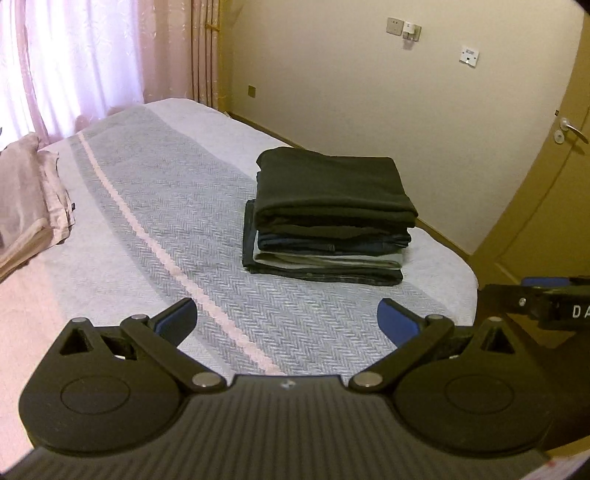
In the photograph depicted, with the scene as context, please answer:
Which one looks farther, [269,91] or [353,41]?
[269,91]

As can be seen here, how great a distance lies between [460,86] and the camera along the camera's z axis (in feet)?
3.296

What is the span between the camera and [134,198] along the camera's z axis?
0.682m

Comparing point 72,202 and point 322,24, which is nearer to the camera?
point 72,202

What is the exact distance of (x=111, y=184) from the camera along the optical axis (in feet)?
2.332

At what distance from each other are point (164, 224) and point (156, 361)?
0.638 meters

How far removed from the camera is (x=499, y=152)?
1028 mm

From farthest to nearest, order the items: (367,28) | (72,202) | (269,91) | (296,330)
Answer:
(269,91)
(367,28)
(72,202)
(296,330)

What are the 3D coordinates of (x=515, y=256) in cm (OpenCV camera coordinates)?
(118.0, 5.7, 111.9)

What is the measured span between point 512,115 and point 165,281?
152.2 centimetres

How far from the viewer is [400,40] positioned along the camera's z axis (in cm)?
106.7

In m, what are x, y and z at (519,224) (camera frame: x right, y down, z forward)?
(1.122, -0.107, 1.032)

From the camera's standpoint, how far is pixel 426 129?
49.88 inches

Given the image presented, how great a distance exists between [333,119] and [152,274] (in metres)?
1.502

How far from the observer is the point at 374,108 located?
140.6 centimetres

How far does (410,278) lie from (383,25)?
1362 mm

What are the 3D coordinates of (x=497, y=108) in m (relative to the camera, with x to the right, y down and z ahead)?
(0.977, -0.661, 0.925)

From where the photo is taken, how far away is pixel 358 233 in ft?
1.631

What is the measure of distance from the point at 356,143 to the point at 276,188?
4.268ft

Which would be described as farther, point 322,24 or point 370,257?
point 322,24

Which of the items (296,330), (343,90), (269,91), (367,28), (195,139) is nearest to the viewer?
(296,330)

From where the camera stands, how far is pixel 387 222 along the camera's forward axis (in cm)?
48.3

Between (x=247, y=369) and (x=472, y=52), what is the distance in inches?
60.35
